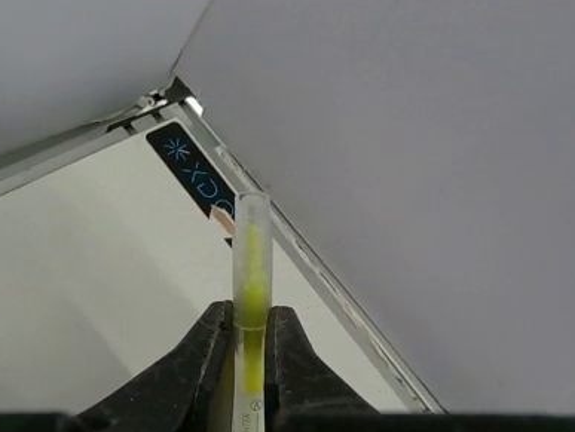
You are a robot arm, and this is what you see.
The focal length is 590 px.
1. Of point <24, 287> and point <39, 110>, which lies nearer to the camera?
point <24, 287>
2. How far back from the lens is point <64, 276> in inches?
13.7 inches
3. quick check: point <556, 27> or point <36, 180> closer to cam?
point <556, 27>
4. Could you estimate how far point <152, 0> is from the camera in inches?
14.8 inches
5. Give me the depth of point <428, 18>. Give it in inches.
13.7 inches
